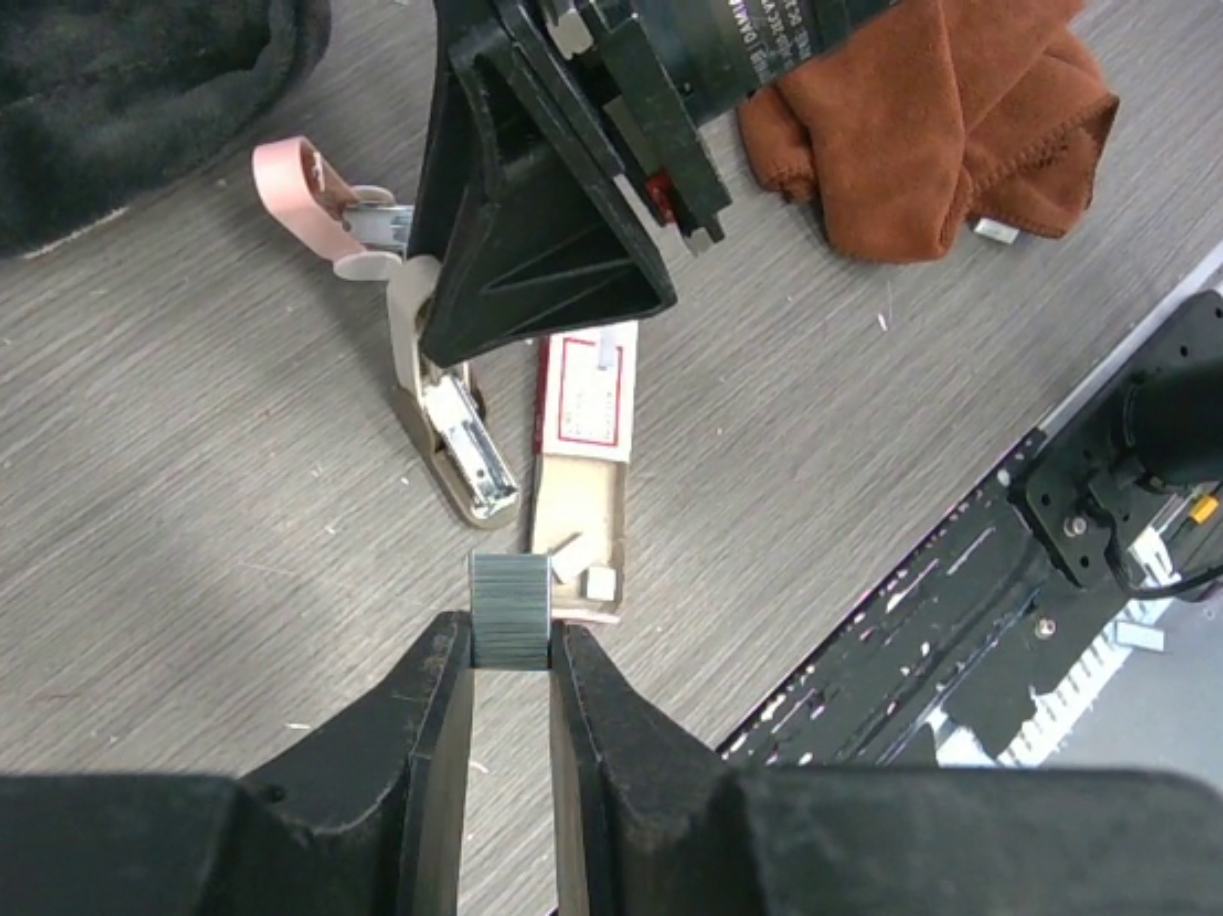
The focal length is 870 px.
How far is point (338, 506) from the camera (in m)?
0.329
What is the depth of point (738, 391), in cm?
39.2
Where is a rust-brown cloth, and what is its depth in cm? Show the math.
Location: (956, 111)
Edge pixels: (751, 160), (1114, 95)
Size in pixels = √((1114 - 751)² + (160 - 95)²) = 369 px
Actual size ≈ 17.4 cm
Distance = focal length · actual size / size in pixels = 870 · 17.4 / 369 = 41.0 cm
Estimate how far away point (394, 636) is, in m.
0.333
